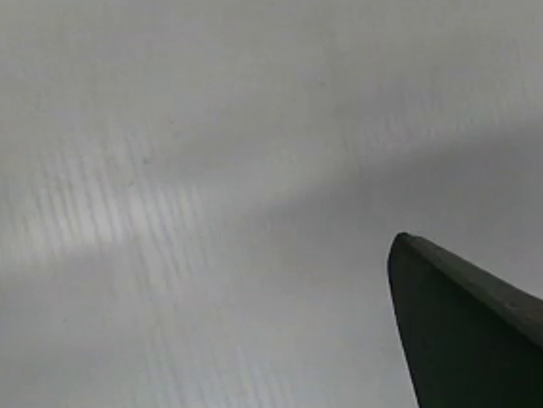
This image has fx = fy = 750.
Say how far the surface at (254, 172) is from the surface at (143, 69). -> 6.4 cm.
What distance separates the surface at (208, 286) from the camera? -> 31.1 cm.
How far off is the surface at (233, 111) from the surface at (88, 37)? -> 6.8 cm.
